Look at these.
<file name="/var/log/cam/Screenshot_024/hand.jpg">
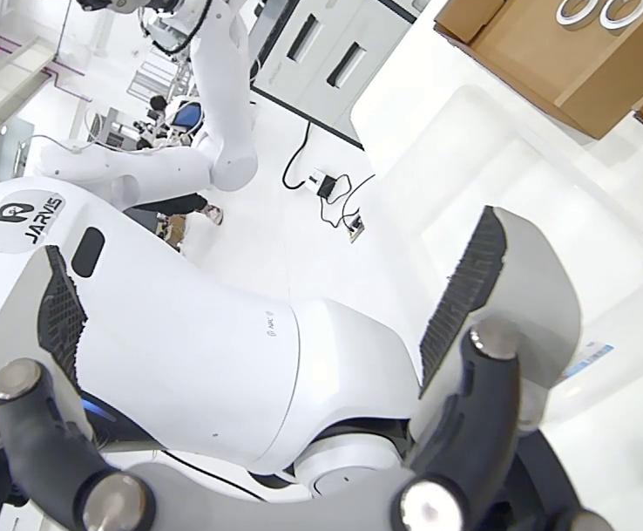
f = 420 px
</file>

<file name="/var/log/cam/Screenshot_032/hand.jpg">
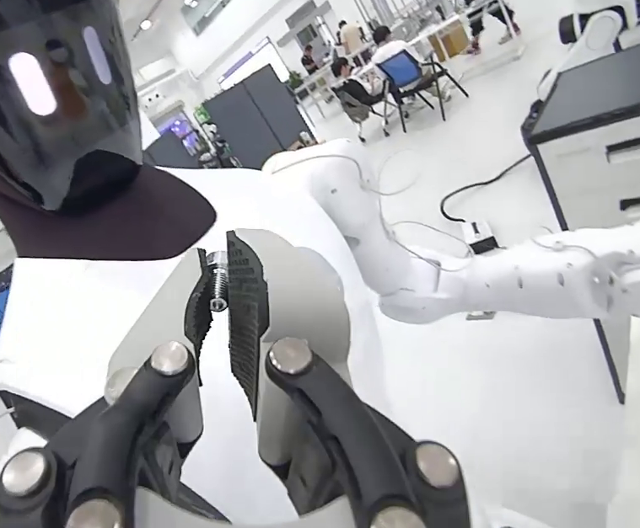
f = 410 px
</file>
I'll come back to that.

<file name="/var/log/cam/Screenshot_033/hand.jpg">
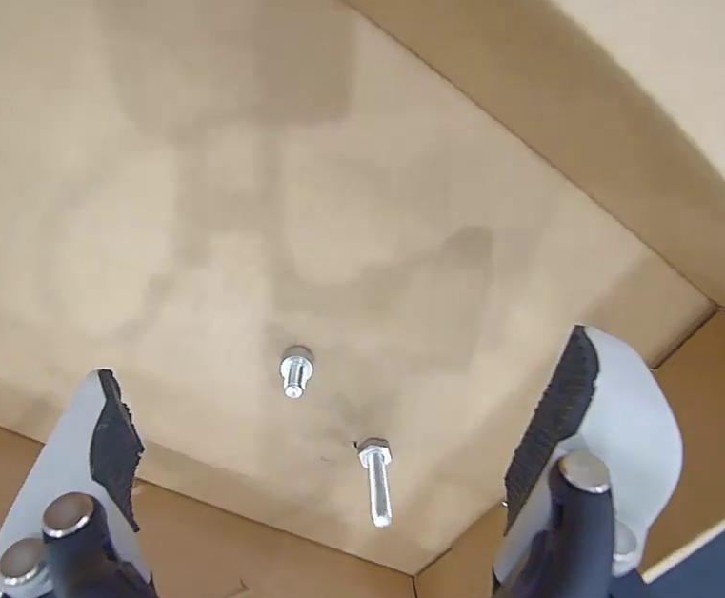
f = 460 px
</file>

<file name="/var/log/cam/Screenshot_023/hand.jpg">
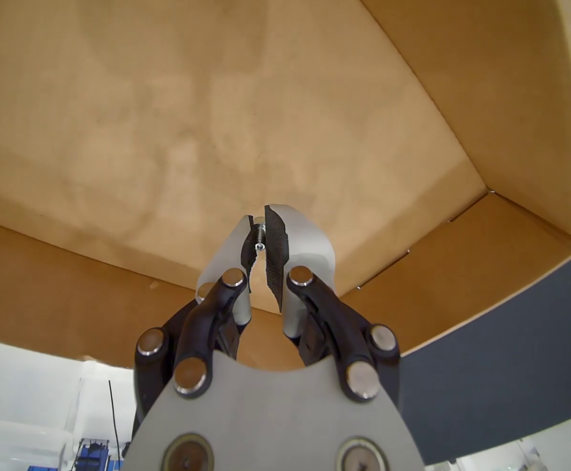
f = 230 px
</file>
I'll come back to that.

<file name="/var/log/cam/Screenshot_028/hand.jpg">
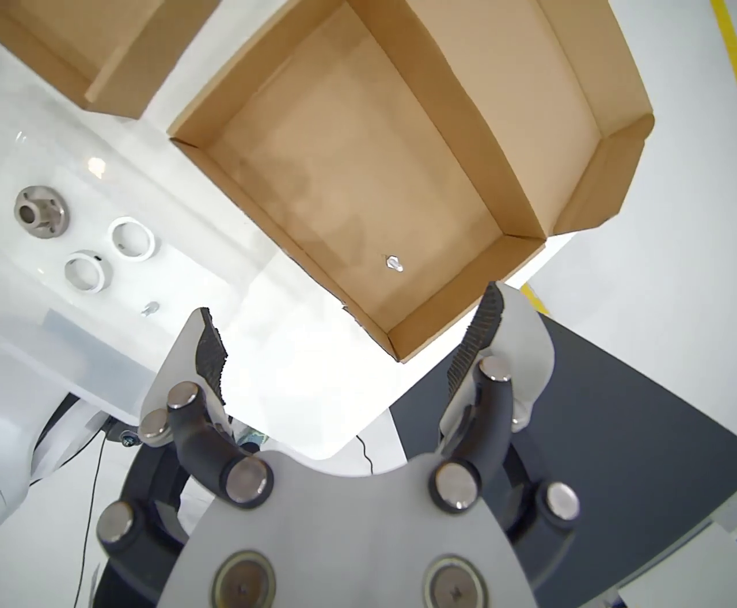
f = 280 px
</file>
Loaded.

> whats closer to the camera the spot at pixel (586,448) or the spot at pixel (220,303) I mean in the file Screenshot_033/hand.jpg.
the spot at pixel (586,448)
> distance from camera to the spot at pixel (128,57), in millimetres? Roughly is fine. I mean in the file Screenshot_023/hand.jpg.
~82 mm
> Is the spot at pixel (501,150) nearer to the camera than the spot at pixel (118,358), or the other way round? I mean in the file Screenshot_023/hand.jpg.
the spot at pixel (501,150)
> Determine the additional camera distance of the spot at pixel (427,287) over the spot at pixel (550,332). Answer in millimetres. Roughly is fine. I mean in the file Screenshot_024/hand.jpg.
~458 mm
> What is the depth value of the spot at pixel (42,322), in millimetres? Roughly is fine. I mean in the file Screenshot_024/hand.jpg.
~89 mm
